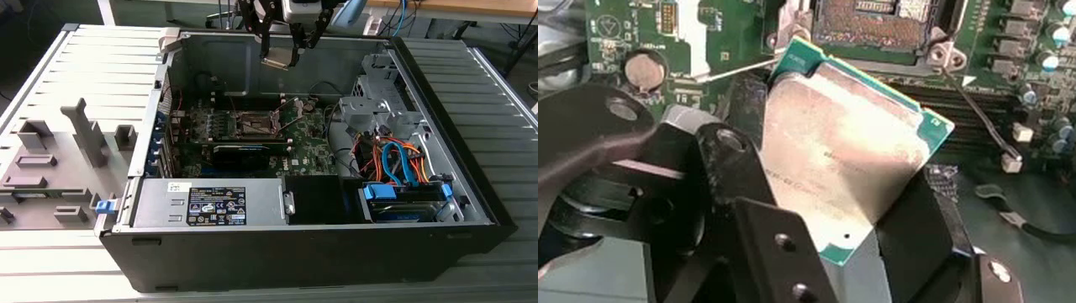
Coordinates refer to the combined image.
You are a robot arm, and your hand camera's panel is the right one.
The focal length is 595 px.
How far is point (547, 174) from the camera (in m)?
0.088
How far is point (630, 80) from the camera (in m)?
0.309
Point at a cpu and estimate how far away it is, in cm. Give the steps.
Position in the image: (841, 149)
Edges: (769, 92), (897, 197)
Apparent span = √((897 − 769)² + (197 − 92)²) = 166 px
Actual span ≈ 4.0 cm
Distance = focal length × actual span ÷ apparent span = 595 × 4.0 ÷ 166 = 14.3 cm
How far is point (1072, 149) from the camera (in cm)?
33.3
